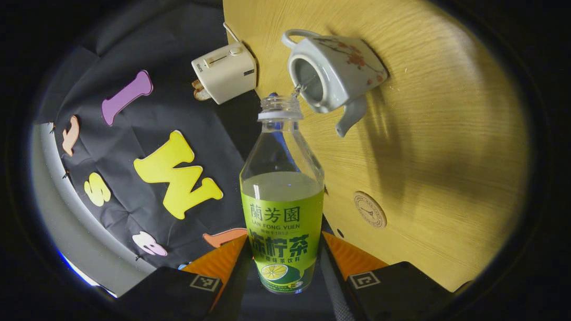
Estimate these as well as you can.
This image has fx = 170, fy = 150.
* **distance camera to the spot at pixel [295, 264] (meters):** 0.103
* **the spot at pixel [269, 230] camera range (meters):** 0.100
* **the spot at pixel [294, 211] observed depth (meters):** 0.098
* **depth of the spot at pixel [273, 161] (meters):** 0.105
